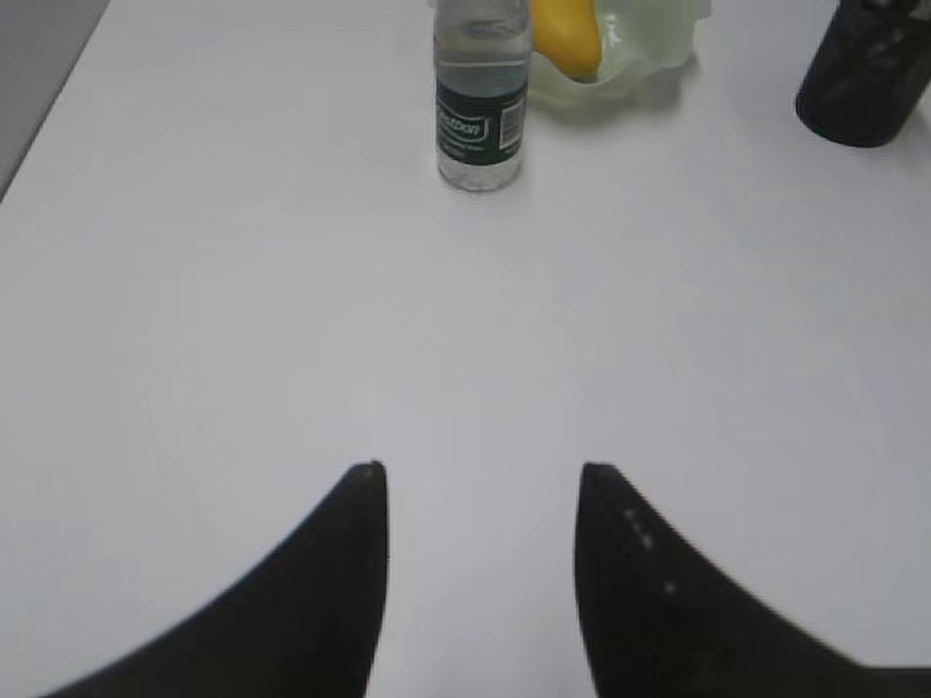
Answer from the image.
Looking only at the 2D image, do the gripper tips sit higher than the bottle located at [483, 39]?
No
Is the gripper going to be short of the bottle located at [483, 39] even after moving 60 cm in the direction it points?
No
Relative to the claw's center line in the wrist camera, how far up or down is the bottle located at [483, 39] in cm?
8.0 up
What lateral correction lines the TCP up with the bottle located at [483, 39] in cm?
0.5 right
